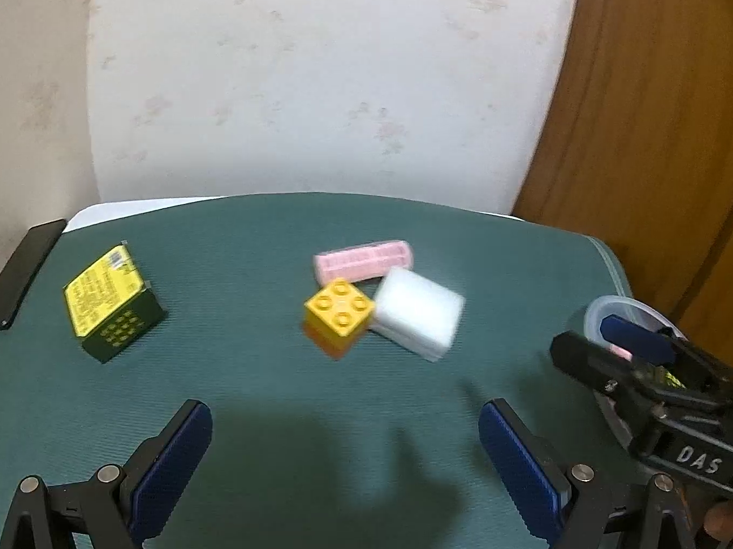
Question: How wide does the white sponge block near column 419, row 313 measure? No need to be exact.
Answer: approx. 6 cm

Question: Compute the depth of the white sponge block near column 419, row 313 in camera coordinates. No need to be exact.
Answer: approx. 21 cm

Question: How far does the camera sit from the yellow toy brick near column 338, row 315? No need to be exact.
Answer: approx. 20 cm

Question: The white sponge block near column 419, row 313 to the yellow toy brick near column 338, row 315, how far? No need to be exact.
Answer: approx. 5 cm

